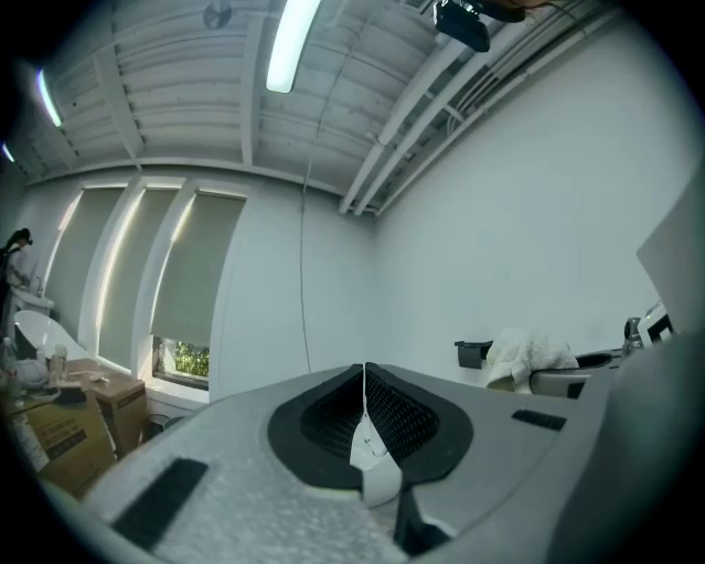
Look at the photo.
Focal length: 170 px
the point at (420, 210) depth value	128 cm
greater camera distance (the point at (396, 311), the point at (352, 242))	the point at (352, 242)
depth to the point at (492, 170)	70 cm
depth reading for the point at (278, 176)	153 cm
true distance the point at (278, 176) to the point at (396, 311)	183 cm
